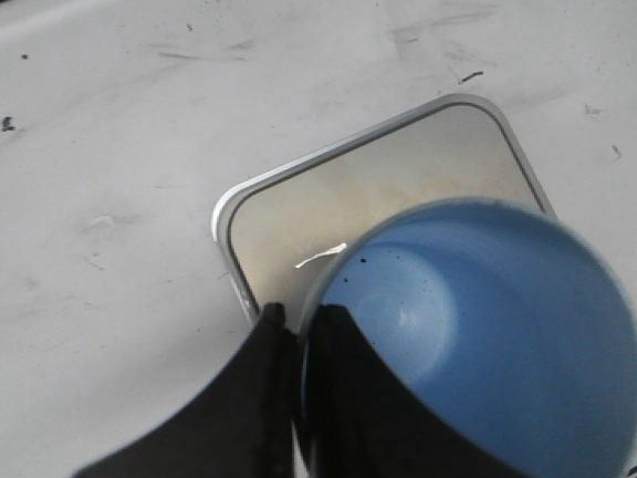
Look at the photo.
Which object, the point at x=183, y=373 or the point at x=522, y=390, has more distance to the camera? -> point at x=183, y=373
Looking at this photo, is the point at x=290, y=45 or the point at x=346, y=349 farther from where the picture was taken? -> point at x=290, y=45
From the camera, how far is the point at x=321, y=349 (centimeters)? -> 10.5
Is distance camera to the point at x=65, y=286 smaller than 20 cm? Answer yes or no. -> No
